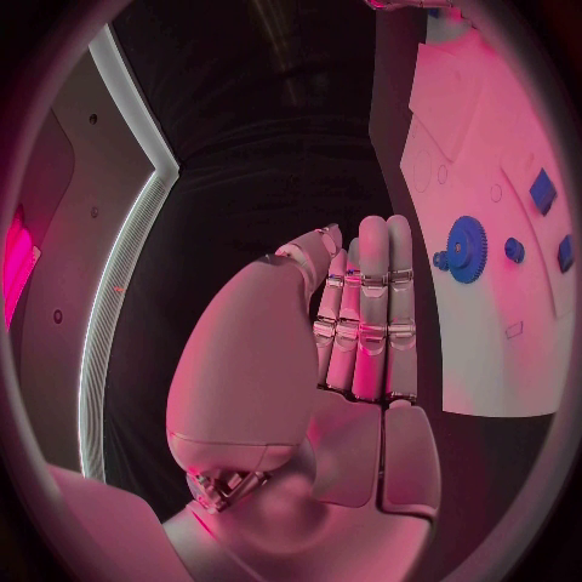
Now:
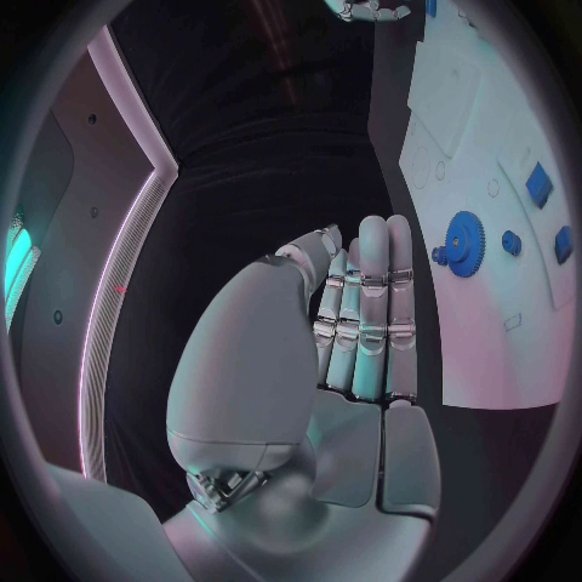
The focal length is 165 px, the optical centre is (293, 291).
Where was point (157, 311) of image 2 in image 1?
[156, 311]
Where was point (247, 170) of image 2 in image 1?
[248, 171]
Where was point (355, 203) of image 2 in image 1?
[356, 205]
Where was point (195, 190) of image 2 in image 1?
[196, 191]
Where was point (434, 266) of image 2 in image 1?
[435, 271]
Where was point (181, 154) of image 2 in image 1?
[182, 155]
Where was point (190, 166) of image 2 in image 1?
[191, 167]
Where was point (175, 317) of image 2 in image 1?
[175, 318]
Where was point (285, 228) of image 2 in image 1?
[285, 230]
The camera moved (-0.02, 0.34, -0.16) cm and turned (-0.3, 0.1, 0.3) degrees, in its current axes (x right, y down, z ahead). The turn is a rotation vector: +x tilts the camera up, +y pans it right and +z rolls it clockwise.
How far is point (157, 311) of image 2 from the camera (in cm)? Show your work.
Match in image 1: (156, 311)
Lens distortion: too large to triangulate
Depth: about 73.7 cm
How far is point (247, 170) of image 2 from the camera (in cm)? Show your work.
Match in image 1: (248, 171)
Lens distortion: too large to triangulate
Depth: about 99.7 cm
